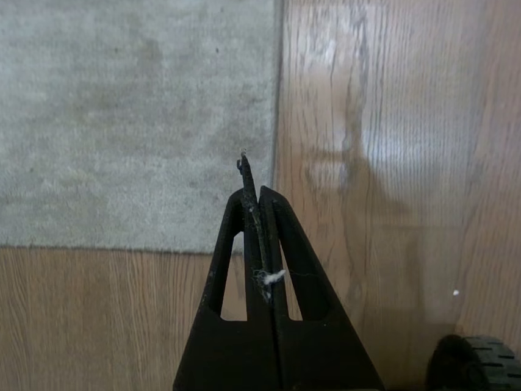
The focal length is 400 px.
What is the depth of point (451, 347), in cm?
54.2
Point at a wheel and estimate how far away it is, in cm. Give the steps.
Pixel: (473, 364)
Edge pixels: (429, 363), (520, 363)
Size in pixels = 520 - 429 = 91 px
Real size ≈ 11.8 cm
Depth = focal length × real size / size in pixels = 400 × 11.8 / 91 = 51.9 cm
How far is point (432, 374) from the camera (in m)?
0.579
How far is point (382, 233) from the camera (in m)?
0.570
